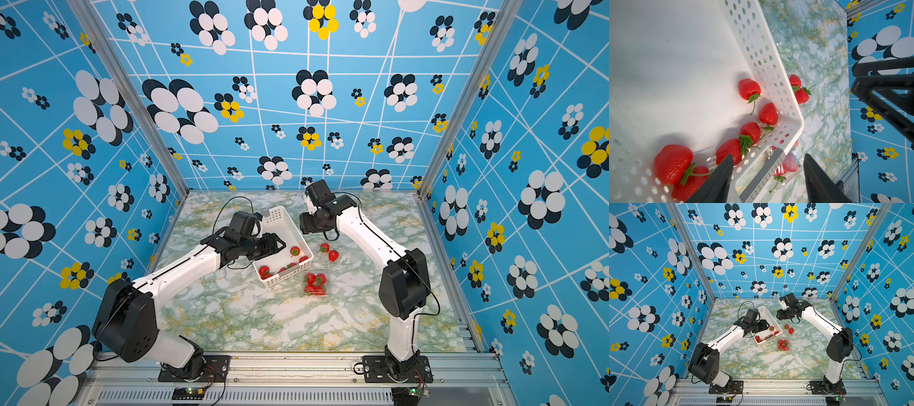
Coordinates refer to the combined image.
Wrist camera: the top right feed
1. Looking at this frame, how far are the fingertips from the basket at (756, 44)?
A) 4.5 inches
B) 6.4 inches
C) 9.3 inches
D) 3.1 inches
B
